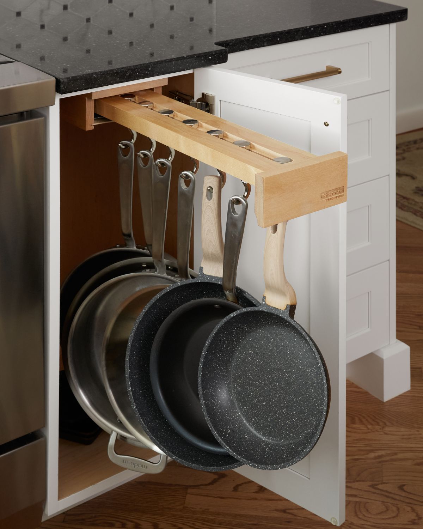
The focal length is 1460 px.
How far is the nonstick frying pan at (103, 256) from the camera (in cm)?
277.1
